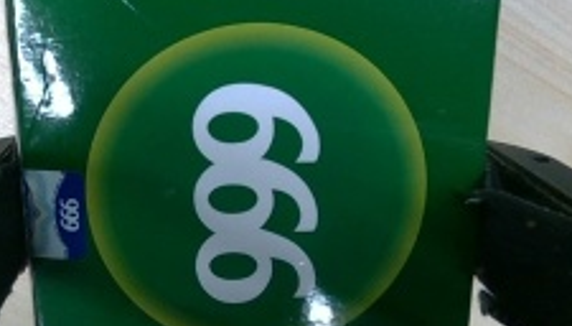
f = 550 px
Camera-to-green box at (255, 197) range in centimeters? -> Approx. 7.8 centimetres
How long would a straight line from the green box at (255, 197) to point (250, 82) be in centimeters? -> Approx. 1.6 centimetres
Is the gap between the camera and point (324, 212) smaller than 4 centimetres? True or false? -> False
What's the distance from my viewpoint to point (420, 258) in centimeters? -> Approx. 8.5 centimetres
